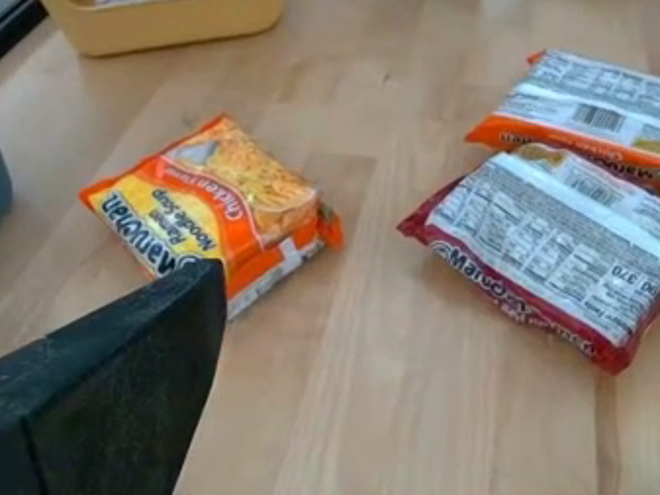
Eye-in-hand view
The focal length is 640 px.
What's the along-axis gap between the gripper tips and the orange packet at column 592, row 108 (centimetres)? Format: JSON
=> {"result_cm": 29.7}
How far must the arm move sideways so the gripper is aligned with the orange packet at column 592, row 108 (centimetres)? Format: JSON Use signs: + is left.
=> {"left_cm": -11.3}
